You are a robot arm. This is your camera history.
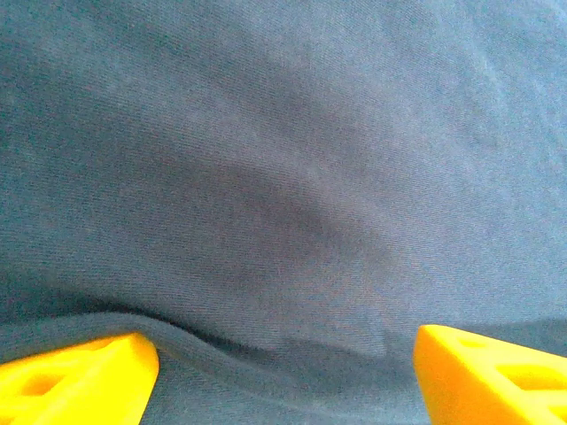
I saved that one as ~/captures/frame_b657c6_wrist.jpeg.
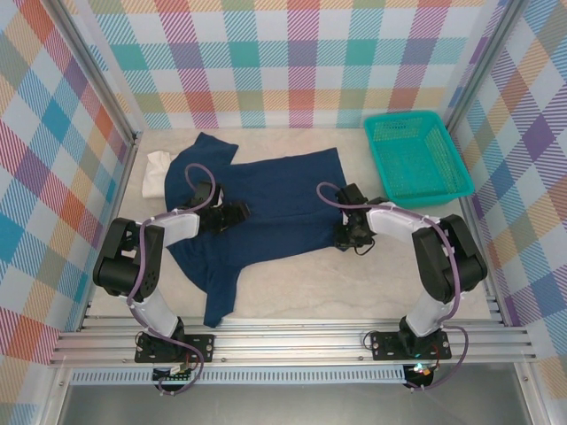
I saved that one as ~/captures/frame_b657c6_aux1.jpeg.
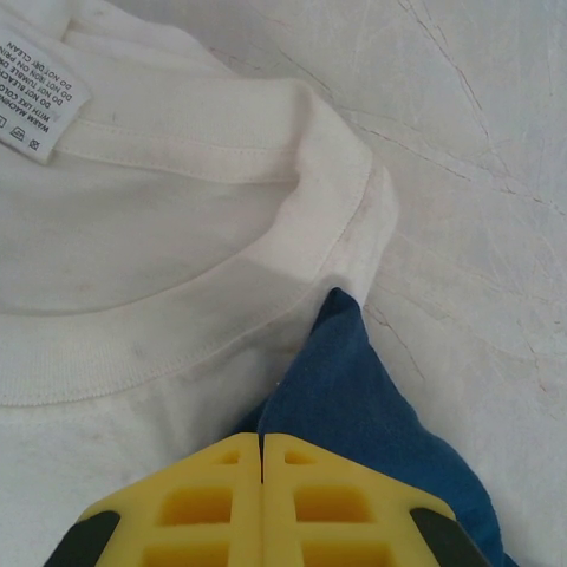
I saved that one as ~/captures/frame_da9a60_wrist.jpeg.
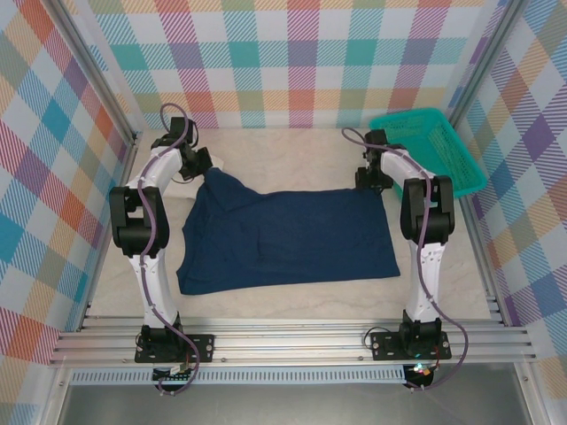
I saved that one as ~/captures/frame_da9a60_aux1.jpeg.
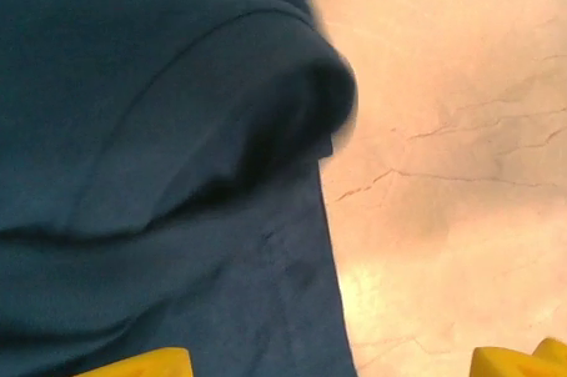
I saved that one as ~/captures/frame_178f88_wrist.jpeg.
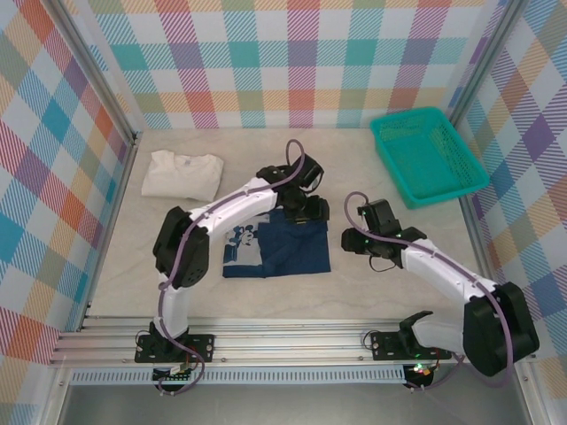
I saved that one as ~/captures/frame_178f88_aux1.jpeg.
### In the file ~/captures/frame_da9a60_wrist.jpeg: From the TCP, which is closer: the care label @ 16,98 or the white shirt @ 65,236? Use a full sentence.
Relative to the fingertips, the closer of the care label @ 16,98 and the white shirt @ 65,236 is the white shirt.

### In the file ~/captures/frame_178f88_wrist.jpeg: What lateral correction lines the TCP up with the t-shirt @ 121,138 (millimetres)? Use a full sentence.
Seen from the wrist camera, the t-shirt @ 121,138 is offset from the fingertips by 63 mm left.

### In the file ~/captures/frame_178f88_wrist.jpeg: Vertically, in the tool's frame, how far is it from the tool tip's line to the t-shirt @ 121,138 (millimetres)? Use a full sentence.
The TCP, moving up or down in the tool frame to center on the t-shirt @ 121,138, needs to go 21 mm up.

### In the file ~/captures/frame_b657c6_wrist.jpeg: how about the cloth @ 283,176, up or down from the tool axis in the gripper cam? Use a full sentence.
Seen from the hand camera, aiming at the cloth @ 283,176 calls for a shift up.

